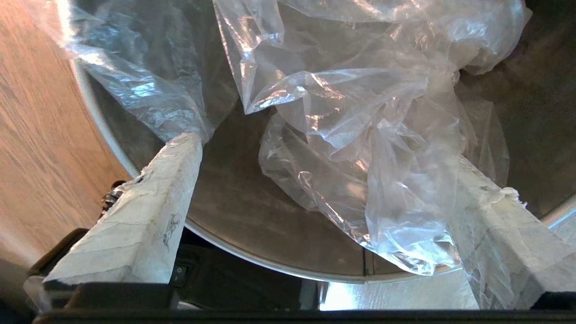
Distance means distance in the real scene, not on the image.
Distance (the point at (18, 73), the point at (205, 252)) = 45.8 centimeters
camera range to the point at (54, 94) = 51.5 centimeters
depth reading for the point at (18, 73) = 50.0 centimeters
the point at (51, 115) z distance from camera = 54.8 centimeters
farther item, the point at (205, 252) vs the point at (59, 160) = The point at (59, 160)
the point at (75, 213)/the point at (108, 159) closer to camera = The point at (108, 159)
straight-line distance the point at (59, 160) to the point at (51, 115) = 13.0 centimeters
